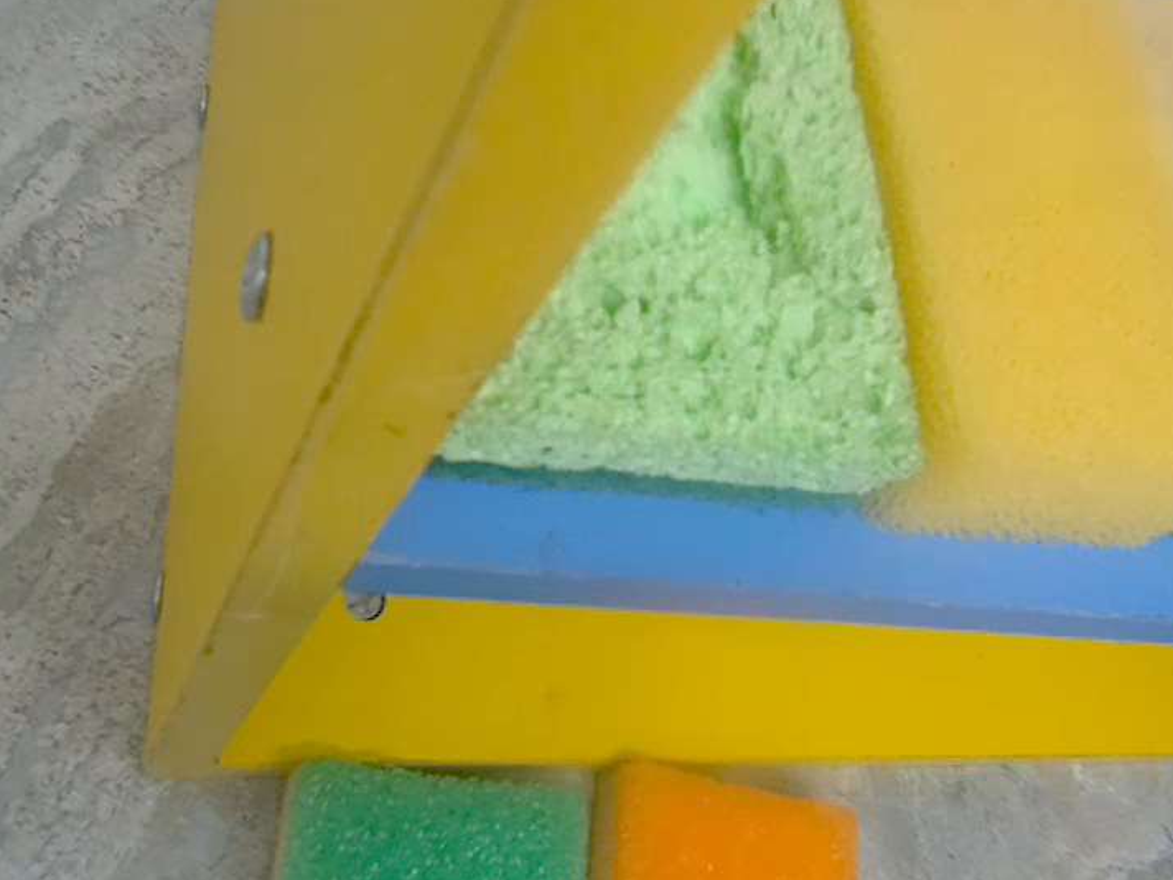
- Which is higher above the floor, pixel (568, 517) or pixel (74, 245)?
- Pixel (568, 517) is higher.
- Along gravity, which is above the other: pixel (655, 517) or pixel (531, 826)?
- Pixel (655, 517) is higher.
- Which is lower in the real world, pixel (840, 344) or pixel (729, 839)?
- It's pixel (729, 839).
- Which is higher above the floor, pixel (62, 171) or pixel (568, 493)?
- Pixel (568, 493) is higher.
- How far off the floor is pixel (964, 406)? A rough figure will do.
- Its height is 167 mm.
